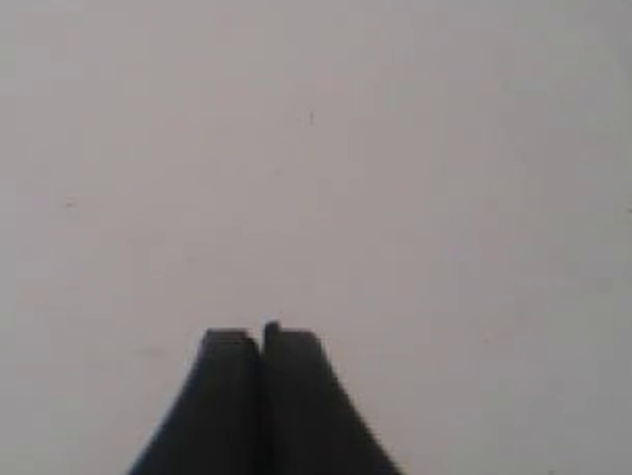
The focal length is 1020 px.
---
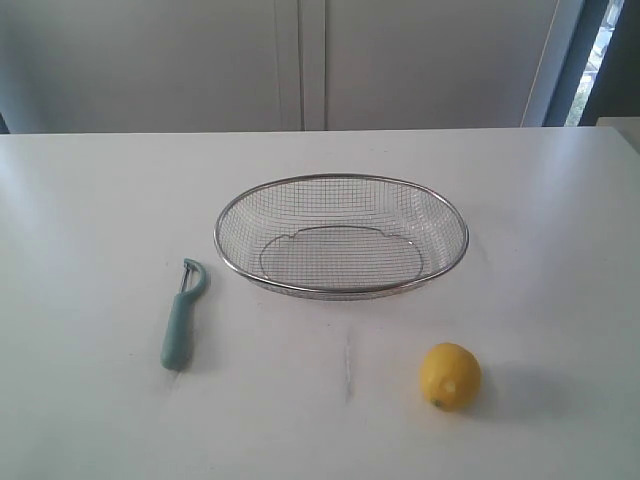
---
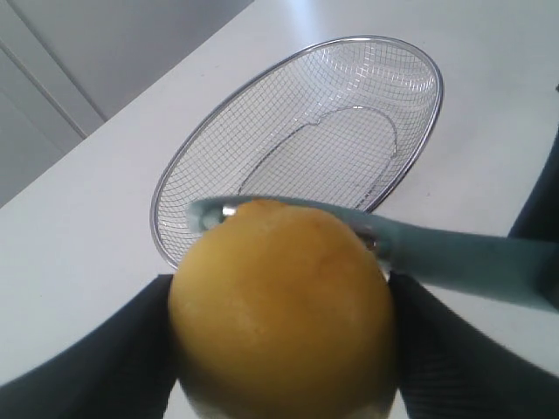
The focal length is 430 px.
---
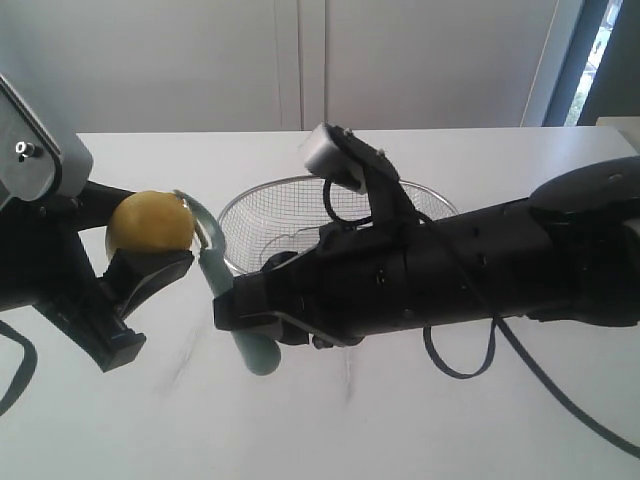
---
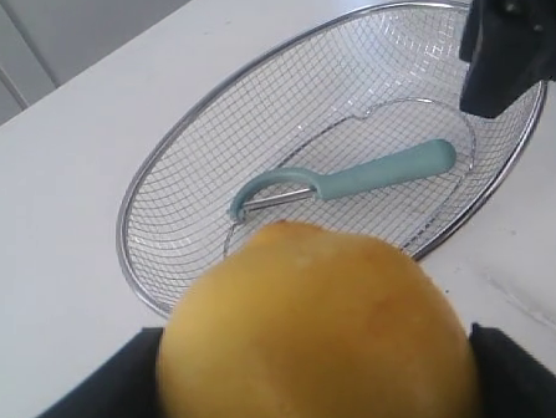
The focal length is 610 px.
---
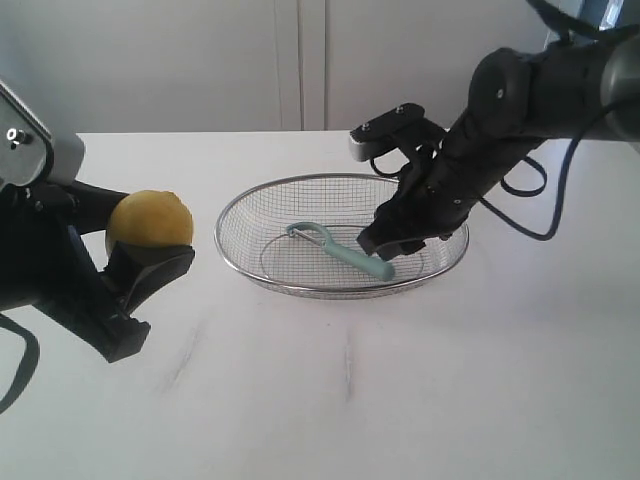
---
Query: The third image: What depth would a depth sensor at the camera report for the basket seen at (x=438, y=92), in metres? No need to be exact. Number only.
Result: 0.37
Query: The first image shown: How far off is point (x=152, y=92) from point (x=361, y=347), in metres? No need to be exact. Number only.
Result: 0.14
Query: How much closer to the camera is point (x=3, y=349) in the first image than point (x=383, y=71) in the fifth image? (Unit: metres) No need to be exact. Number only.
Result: 0.19
